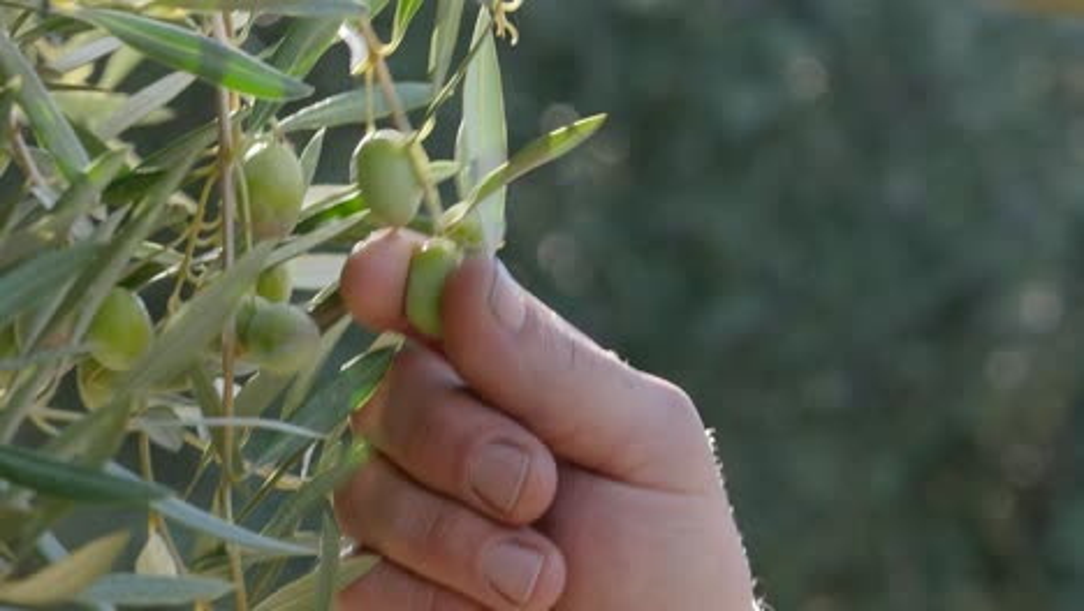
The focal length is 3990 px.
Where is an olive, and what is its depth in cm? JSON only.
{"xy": [274, 190], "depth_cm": 78.0}
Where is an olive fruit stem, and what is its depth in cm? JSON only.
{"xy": [399, 114], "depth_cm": 80.8}
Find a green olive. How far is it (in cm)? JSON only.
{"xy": [429, 283], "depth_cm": 82.3}
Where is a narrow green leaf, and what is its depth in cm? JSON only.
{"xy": [482, 133], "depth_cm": 84.3}
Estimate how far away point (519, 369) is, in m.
0.854
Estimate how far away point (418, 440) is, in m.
0.863
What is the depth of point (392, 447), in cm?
87.2
